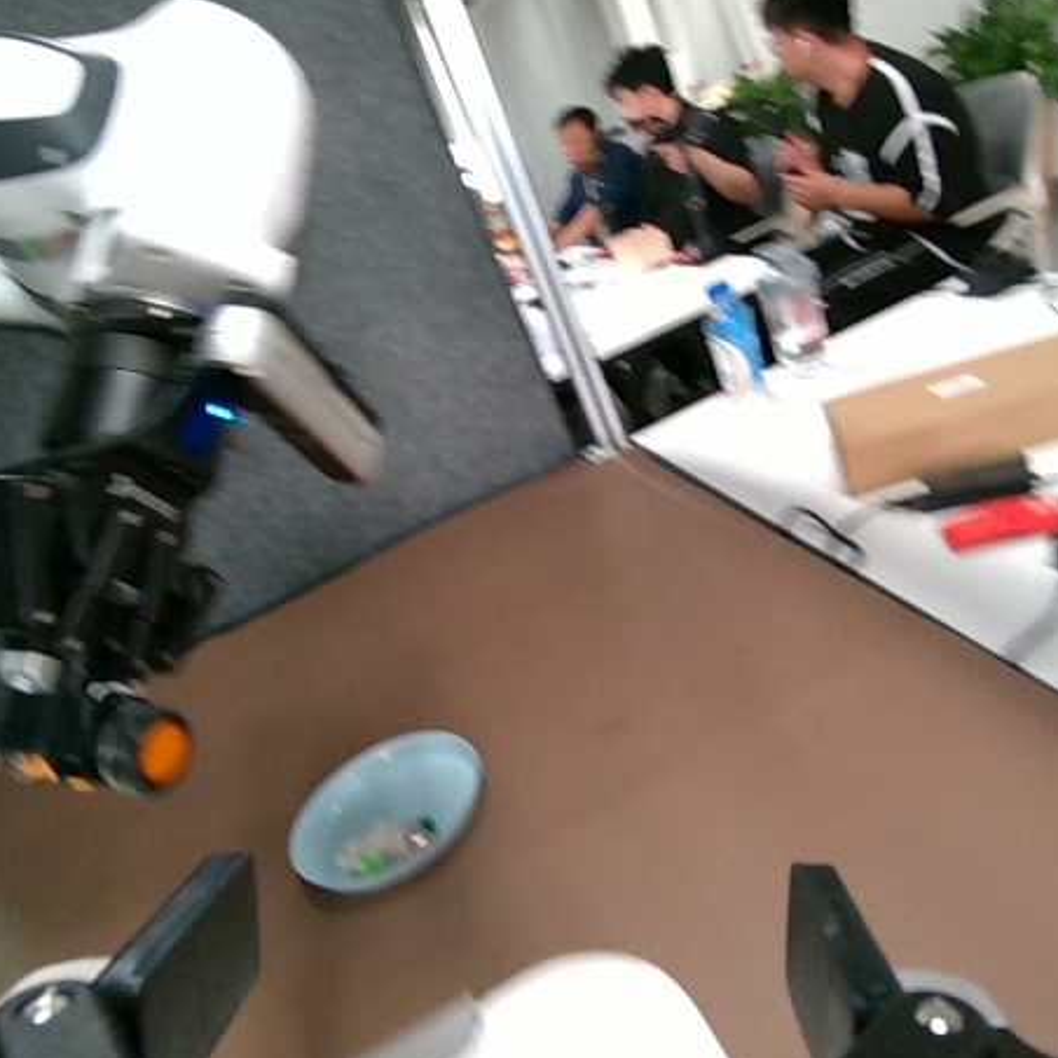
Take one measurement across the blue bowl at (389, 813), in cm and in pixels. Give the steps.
Physical size ≈ 18.4 cm
Edge pixels: (297, 874), (478, 754)
Apparent size = √((478 - 297)² + (874 - 754)²) = 217 px
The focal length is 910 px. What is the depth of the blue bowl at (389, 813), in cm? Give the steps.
Distance = focal length × physical size / apparent size = 910 × 18.4 / 217 = 77.2 cm
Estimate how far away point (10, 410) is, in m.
1.223
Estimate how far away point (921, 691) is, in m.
0.732
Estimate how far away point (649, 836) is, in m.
0.701
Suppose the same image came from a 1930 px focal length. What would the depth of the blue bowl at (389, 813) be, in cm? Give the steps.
Distance = focal length × physical size / apparent size = 1930 × 18.4 / 217 = 163.6 cm
